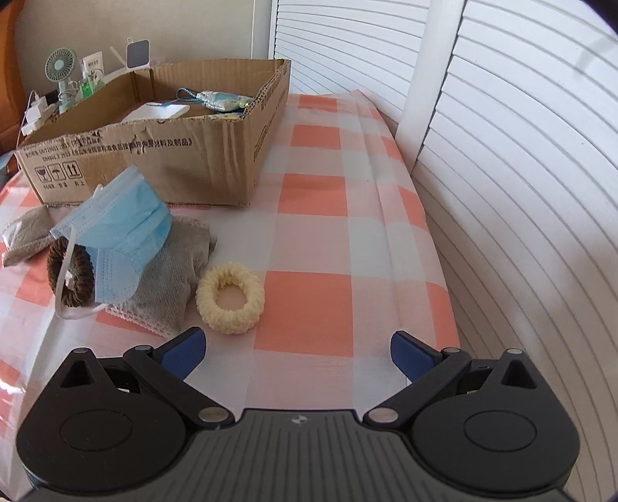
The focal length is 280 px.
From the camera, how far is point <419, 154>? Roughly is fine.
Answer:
33 cm
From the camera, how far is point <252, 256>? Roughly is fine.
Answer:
20 cm
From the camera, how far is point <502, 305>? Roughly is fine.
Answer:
25 cm
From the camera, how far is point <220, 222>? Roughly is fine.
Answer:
21 cm
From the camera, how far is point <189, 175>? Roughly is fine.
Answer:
20 cm
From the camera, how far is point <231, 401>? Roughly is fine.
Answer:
13 cm
